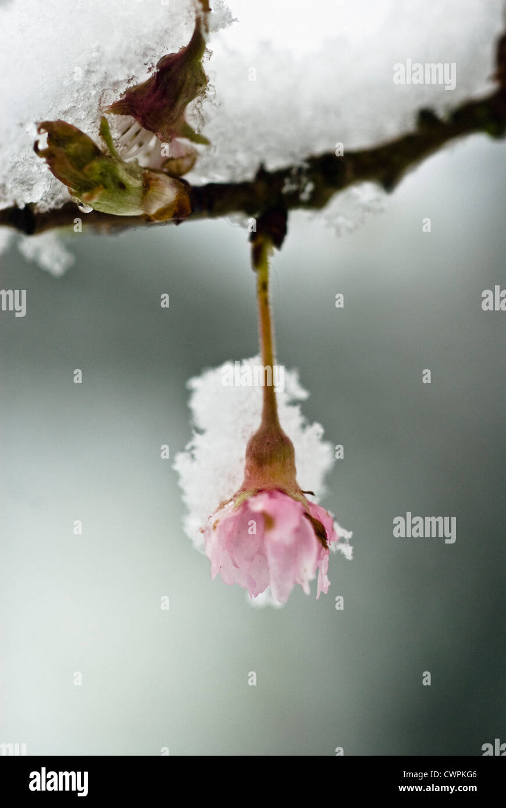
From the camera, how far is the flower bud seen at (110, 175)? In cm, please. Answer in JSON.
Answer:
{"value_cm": 8.7}
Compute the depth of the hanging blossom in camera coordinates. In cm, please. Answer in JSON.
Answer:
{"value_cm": 9.6}
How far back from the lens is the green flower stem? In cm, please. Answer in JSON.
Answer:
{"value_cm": 10.3}
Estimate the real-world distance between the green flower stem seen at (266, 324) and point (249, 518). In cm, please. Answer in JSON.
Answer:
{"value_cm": 2.5}
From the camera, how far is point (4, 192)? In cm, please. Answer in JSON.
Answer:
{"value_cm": 10.2}
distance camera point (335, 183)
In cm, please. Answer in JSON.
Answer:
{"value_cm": 11.2}
